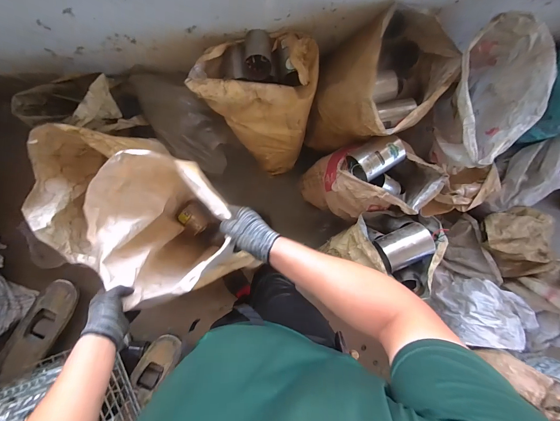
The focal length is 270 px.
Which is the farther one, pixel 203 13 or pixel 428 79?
pixel 428 79

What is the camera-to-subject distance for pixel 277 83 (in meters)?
0.940

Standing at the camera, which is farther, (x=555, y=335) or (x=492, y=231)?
(x=555, y=335)

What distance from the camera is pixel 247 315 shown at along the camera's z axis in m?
0.544

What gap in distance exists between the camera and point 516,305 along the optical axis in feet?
4.420

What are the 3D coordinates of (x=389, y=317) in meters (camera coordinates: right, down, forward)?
(0.156, 0.153, 0.390)

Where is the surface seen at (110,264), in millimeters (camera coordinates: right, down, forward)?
(-391, 124, 633)

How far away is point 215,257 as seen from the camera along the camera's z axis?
21.41 inches

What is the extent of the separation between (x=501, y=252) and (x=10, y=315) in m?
2.261

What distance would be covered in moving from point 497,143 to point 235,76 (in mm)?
871

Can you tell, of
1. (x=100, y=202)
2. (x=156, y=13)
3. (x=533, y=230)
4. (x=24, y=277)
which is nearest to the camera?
(x=100, y=202)

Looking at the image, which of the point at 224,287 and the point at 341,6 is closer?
the point at 341,6

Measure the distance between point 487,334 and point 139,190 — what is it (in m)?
1.541

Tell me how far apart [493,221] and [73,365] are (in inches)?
65.59

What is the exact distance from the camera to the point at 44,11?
0.779m

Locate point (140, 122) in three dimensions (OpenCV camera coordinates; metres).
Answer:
(-0.588, -0.369, 1.153)

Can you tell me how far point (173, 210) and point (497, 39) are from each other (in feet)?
4.004

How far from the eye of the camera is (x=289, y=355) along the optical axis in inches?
14.38

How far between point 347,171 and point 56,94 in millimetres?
1080

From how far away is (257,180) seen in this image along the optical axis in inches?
55.11

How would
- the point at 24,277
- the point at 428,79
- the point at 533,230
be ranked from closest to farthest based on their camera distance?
the point at 428,79 → the point at 24,277 → the point at 533,230

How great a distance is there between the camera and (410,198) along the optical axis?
114.4cm

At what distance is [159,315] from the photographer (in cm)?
130.9
